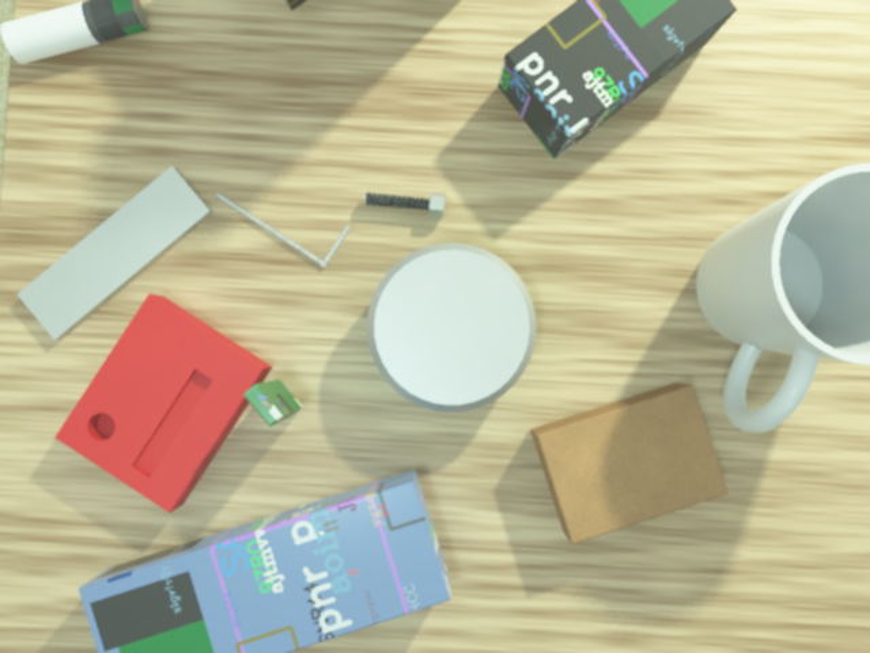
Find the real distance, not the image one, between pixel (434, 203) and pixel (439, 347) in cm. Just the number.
8

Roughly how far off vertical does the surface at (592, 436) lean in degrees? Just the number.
90

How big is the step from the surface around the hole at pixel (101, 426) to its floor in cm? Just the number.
1

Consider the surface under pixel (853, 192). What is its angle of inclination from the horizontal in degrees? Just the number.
87

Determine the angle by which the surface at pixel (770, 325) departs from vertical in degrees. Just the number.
3

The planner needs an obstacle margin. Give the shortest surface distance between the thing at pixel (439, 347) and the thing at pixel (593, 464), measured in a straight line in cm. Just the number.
3

